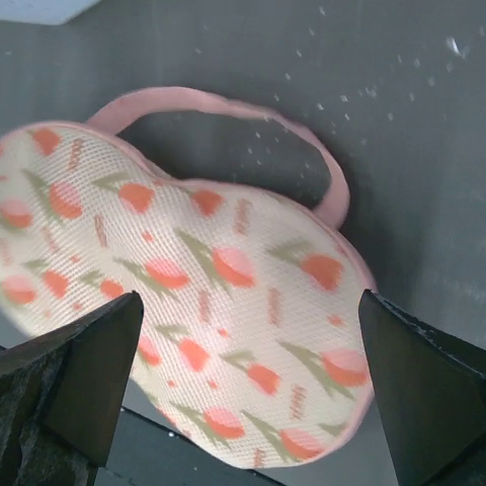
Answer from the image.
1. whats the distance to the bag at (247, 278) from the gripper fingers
8.0 centimetres from the fingertips.
